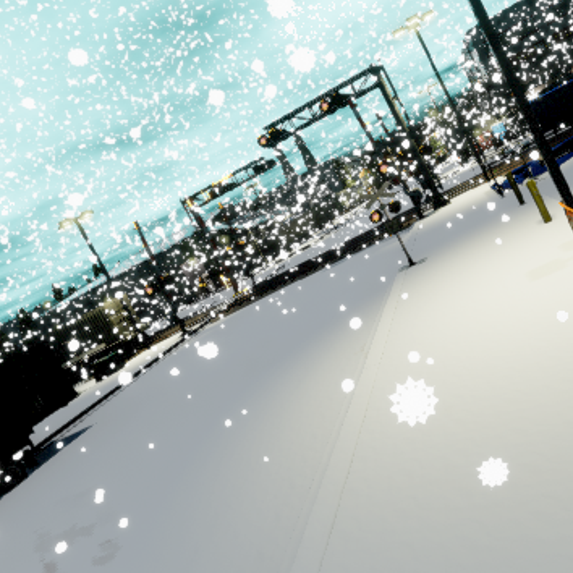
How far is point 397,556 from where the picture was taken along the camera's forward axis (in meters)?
4.52

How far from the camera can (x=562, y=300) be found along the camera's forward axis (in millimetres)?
7494

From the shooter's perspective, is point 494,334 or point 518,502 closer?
point 518,502

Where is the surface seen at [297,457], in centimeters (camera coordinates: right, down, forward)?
(23, 259, 826)

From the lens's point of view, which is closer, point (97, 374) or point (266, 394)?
point (266, 394)

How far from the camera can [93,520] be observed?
10738mm

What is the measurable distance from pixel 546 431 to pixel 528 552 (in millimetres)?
1468

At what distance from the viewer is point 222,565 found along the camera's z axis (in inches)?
259

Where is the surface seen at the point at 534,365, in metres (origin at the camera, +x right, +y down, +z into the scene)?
(3.10, 0.97, 6.16)

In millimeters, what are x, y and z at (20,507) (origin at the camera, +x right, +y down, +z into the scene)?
(-6603, 5531, 14832)

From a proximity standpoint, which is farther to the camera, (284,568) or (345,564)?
(284,568)

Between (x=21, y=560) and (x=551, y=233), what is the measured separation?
494 inches

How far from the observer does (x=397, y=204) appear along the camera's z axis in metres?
15.9

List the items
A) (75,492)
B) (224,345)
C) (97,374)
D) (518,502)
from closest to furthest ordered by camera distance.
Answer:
(518,502)
(75,492)
(224,345)
(97,374)

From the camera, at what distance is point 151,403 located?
62.3ft

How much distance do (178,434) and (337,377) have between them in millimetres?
4643

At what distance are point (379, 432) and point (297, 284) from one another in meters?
24.6

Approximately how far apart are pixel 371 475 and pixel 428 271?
9.35m

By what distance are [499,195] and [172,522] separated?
1838 cm

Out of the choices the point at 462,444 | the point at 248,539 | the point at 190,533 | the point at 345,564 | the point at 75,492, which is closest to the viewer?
the point at 345,564

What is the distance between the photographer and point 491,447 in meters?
5.15

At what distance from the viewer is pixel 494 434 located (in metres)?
5.32

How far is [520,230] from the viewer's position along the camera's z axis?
1313 centimetres
